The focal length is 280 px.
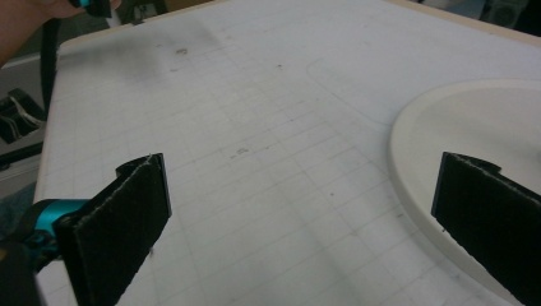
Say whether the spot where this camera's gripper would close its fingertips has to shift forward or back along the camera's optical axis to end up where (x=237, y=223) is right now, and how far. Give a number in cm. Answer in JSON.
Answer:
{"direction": "forward", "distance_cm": 7.2}

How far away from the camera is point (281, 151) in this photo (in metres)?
0.229

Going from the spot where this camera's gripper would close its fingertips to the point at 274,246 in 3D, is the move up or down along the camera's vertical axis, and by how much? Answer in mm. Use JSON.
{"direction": "down", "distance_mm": 51}

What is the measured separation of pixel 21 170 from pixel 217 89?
4.657 ft

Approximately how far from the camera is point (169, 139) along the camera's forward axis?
256 mm

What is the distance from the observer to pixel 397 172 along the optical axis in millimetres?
188

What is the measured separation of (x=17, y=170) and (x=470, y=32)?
1671mm

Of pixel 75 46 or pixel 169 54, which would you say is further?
pixel 75 46

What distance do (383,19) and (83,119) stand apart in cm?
41.2

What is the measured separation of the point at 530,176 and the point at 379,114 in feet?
0.366

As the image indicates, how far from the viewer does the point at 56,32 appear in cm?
41.3

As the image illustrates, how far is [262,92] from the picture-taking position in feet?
0.970

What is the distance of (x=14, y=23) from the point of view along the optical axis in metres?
0.353

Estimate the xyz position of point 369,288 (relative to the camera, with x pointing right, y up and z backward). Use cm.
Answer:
(5.3, -7.3, -14.7)

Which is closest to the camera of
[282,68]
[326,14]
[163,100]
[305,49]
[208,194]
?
[208,194]

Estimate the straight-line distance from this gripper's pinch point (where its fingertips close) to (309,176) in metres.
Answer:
0.097

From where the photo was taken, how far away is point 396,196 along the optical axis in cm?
18.6

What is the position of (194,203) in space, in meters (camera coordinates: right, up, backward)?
(-0.055, -0.037, -0.200)

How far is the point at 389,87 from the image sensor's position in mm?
277

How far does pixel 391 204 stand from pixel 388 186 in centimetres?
1.5

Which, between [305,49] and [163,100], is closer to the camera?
[163,100]

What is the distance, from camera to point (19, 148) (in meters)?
1.327

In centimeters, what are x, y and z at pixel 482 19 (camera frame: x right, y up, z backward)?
(101.8, 63.7, -131.8)

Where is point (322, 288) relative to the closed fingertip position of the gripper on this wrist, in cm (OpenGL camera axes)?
(1.9, -6.7, -3.7)

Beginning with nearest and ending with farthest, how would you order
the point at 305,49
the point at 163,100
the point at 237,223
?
the point at 237,223, the point at 163,100, the point at 305,49

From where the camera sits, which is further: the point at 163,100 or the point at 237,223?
the point at 163,100

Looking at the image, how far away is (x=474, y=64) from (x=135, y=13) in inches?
92.84
